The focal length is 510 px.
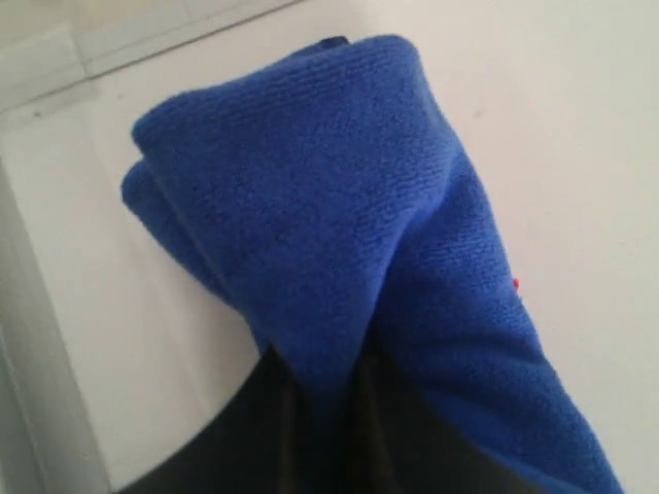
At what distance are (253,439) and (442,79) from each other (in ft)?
0.416

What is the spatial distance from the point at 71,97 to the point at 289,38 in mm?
67

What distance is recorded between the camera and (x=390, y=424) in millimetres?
71

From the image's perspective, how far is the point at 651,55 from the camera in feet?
0.547

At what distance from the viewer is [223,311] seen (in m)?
0.142

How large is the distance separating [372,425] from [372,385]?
10mm

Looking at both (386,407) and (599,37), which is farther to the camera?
(599,37)

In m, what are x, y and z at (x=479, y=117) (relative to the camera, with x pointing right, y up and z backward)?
(0.047, 0.034, -0.159)

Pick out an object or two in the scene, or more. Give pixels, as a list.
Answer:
- blue cloth (340, 206)

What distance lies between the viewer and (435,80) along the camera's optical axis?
0.160 meters

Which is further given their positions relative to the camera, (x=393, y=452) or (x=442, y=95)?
(x=442, y=95)

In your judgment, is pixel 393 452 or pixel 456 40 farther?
pixel 456 40

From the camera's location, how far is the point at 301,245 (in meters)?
0.091

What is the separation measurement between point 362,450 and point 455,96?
11.7cm

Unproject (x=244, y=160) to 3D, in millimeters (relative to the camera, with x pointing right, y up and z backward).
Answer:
(-15, 12, -92)

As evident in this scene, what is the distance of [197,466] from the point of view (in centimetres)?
6.0

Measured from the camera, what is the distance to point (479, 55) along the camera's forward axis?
0.530 feet

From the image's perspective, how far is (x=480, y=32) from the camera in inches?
6.41
